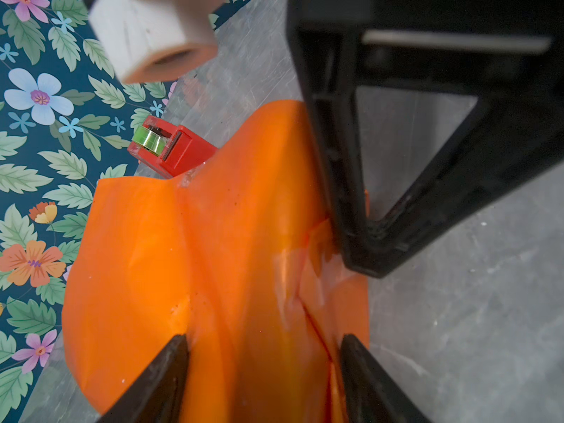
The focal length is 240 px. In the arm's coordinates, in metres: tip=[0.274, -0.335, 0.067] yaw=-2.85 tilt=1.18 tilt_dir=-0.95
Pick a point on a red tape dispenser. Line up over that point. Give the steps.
Red tape dispenser: at (172, 150)
Spot straight below the gripper: (263, 350)
Error right in the picture ≈ -0.104 m
Error up in the picture ≈ 0.169 m
Picture right, in the arm's axes = (cos(yaw), sin(yaw)) = (cos(-2.85), sin(-2.85)) = (-0.958, -0.287)
Picture up, in the arm's axes = (-sin(yaw), cos(yaw)) = (0.287, -0.958)
Move = error right · picture right + error up · picture up = -0.104 · (-0.958, -0.287) + 0.169 · (0.287, -0.958) = (0.148, -0.132) m
Target = tip + move = (0.274, -0.335) + (0.148, -0.132) = (0.422, -0.467) m
Distance to move = √(0.148² + (-0.132)²) = 0.198 m
Lined up to begin with (within 0.02 m)? 0.198 ≥ 0.02, so no
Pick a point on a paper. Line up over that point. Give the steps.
Paper: at (215, 238)
Spot straight below the gripper: (263, 350)
Error right in the picture ≈ -0.005 m
Error up in the picture ≈ 0.037 m
Picture right, in the arm's axes = (cos(yaw), sin(yaw)) = (cos(-2.85), sin(-2.85)) = (-0.958, -0.287)
Picture up, in the arm's axes = (-sin(yaw), cos(yaw)) = (0.287, -0.958)
Move = error right · picture right + error up · picture up = -0.005 · (-0.958, -0.287) + 0.037 · (0.287, -0.958) = (0.015, -0.034) m
Target = tip + move = (0.274, -0.335) + (0.015, -0.034) = (0.289, -0.369) m
Distance to move = √(0.015² + (-0.034)²) = 0.037 m
Lined up to begin with (within 0.02 m)? 0.037 ≥ 0.02, so no
